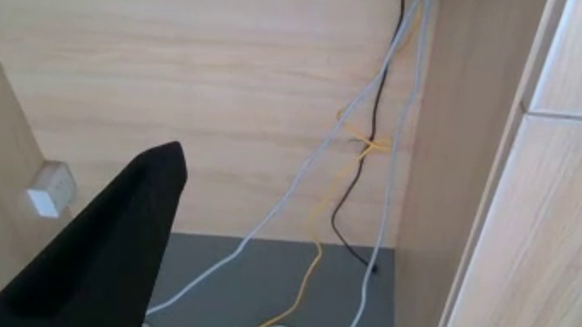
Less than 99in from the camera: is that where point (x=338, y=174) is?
Yes.
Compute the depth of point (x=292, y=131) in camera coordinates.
Roughly 44.1in.
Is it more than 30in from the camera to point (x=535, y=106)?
No.
